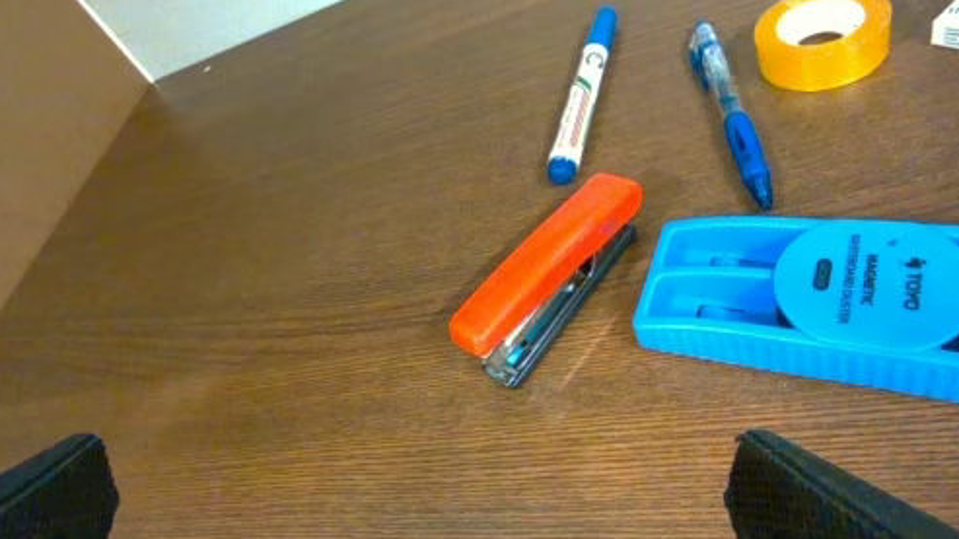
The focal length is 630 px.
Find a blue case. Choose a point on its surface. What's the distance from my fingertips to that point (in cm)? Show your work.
Where the fingertips would meet: at (423, 464), depth ≈ 9.5 cm
Blue case: at (897, 306), depth ≈ 19.1 cm
Ahead = object depth - fingertip depth = 19.1 - 9.5 = 9.6 cm
Right of the fingertips ≈ 14.4 cm
Down from the fingertips ≈ -1.4 cm
Total distance = √(ahead² + right² + down²) = √(9.6² + 14.4² + (-1.4)²) = 17.4 cm
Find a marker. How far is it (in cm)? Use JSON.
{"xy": [586, 86], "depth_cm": 34.6}
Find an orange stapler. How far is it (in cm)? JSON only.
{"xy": [512, 318], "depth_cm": 24.2}
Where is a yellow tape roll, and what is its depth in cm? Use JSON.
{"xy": [841, 8], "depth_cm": 29.4}
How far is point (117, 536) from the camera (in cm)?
30.6
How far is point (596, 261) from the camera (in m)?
0.267
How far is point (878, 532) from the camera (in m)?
0.066
